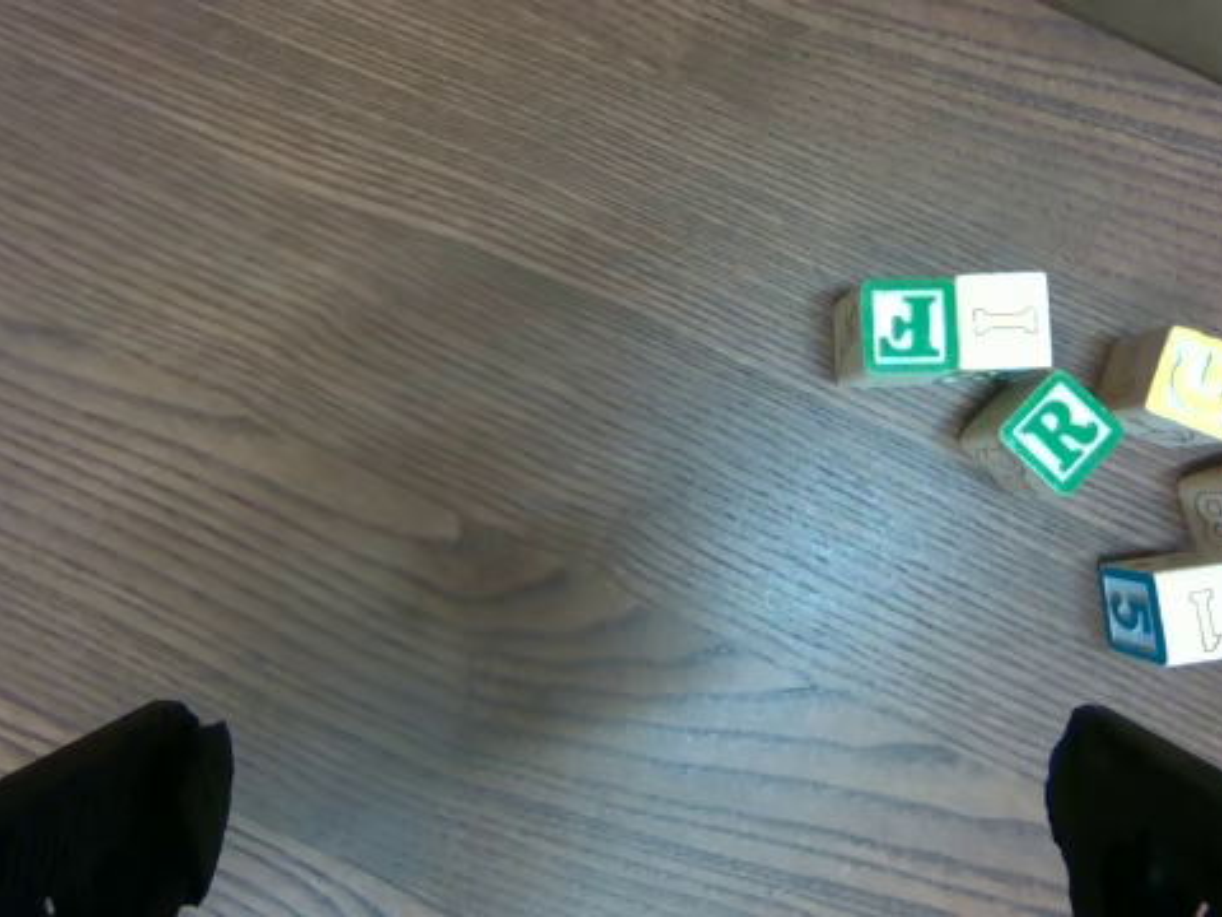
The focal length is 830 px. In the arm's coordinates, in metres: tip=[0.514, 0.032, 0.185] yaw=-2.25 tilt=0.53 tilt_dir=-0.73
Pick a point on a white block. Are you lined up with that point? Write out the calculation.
White block: pixel (1179, 597)
Where the gripper would land: (587, 599)
Gap right in the picture ≈ 0.183 m
Gap up in the picture ≈ 0.004 m
Picture right, in the arm's axes = (cos(yaw), sin(yaw)) = (cos(-2.25), sin(-2.25)) = (-0.628, -0.778)
Picture up, in the arm's axes = (-sin(yaw), cos(yaw)) = (0.778, -0.628)
Move = gap right × picture right + gap up × picture up = 0.183 × (-0.628, -0.778) + 0.004 × (0.778, -0.628) = (-0.112, -0.145) m
Target = tip + move = (0.514, 0.032) + (-0.112, -0.145) = (0.402, -0.113) m
Length of the move = √((-0.112)² + (-0.145)²) = 0.183 m
Lined up (within 0.02 m)? 0.183 ≥ 0.02, so no
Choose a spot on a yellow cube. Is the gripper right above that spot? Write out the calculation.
Yellow cube: pixel (1179, 378)
Where the gripper would land: (587, 599)
Gap right in the picture ≈ 0.185 m
Gap up in the picture ≈ 0.073 m
Picture right, in the arm's axes = (cos(yaw), sin(yaw)) = (cos(-2.25), sin(-2.25)) = (-0.628, -0.778)
Picture up, in the arm's axes = (-sin(yaw), cos(yaw)) = (0.778, -0.628)
Move = gap right × picture right + gap up × picture up = 0.185 × (-0.628, -0.778) + 0.073 × (0.778, -0.628) = (-0.059, -0.190) m
Target = tip + move = (0.514, 0.032) + (-0.059, -0.190) = (0.455, -0.158) m
Length of the move = √((-0.059)² + (-0.190)²) = 0.199 m
Lined up (within 0.02 m)? 0.199 ≥ 0.02, so no
